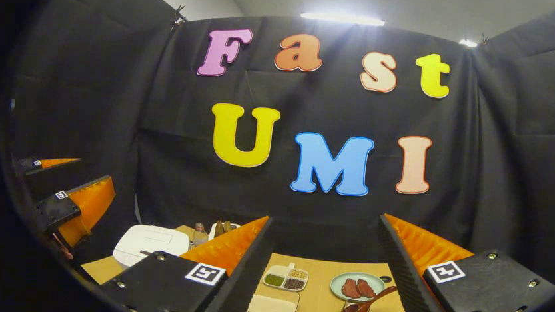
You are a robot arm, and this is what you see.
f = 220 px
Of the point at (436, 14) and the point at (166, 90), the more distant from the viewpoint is the point at (436, 14).
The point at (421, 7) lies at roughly 1465 mm from the camera.
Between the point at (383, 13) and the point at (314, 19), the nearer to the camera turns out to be the point at (314, 19).
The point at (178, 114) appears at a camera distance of 974 mm.
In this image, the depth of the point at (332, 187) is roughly 914 mm.
